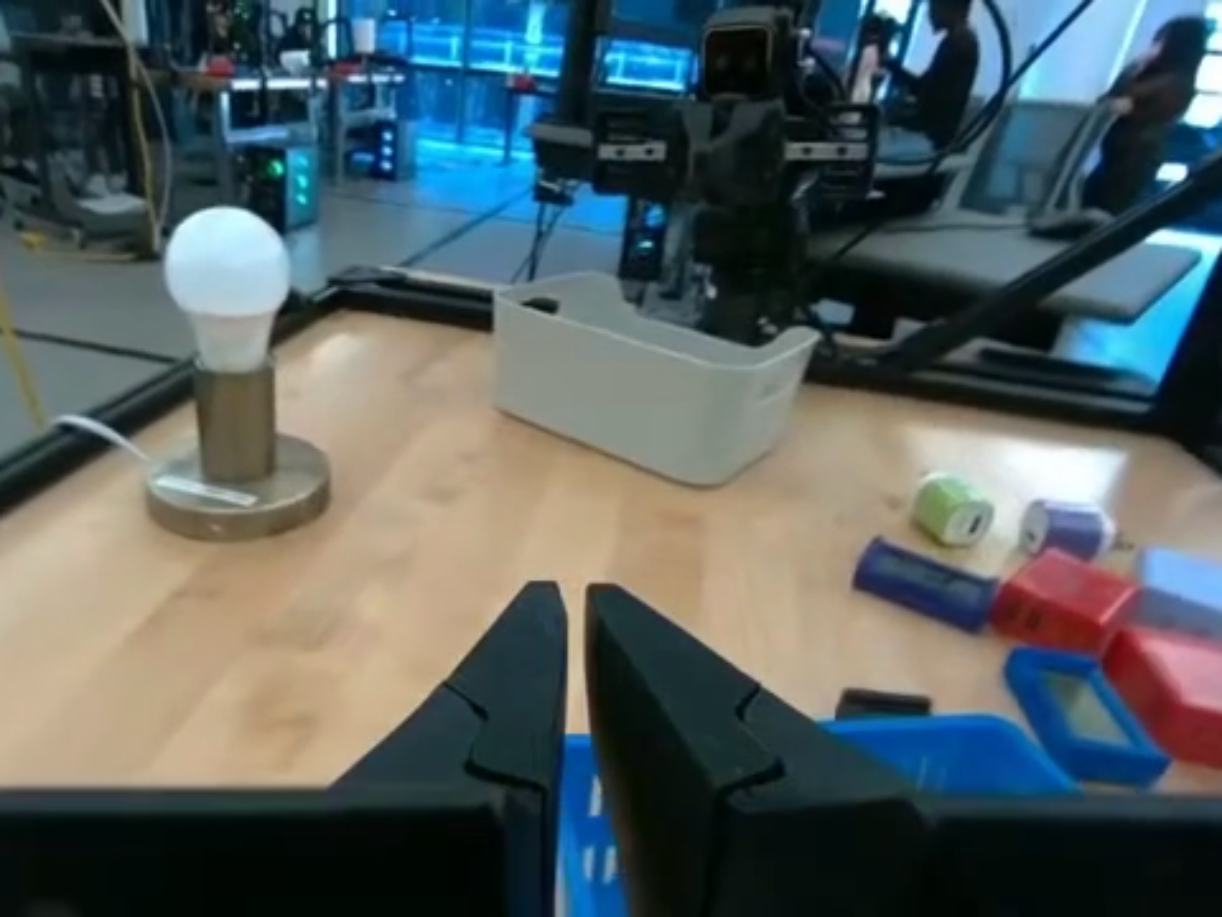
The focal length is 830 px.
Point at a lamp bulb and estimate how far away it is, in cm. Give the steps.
Position in the image: (225, 258)
Endpoints: (226, 207), (226, 370)
Apparent size = 370 - 207 = 163 px
Real size ≈ 7.8 cm
Depth = focal length · real size / apparent size = 830 · 7.8 / 163 = 39.7 cm
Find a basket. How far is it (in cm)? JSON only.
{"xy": [673, 396], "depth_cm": 49.7}
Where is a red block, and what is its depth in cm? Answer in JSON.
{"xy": [1210, 709], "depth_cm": 31.8}
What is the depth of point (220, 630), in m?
0.352
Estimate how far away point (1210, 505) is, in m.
0.569
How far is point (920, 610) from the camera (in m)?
0.411
